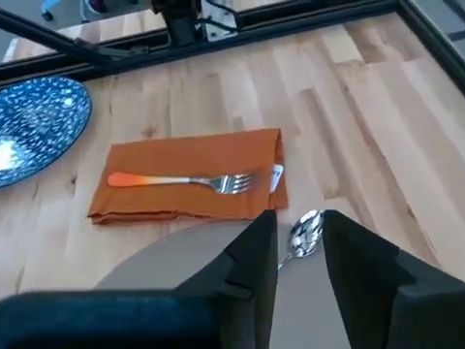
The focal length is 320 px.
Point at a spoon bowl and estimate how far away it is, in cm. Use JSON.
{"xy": [303, 231], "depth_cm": 34.3}
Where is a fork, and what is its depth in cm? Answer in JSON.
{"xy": [190, 181], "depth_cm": 37.8}
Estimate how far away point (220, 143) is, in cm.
40.3
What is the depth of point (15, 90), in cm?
49.8
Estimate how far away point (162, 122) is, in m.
0.459
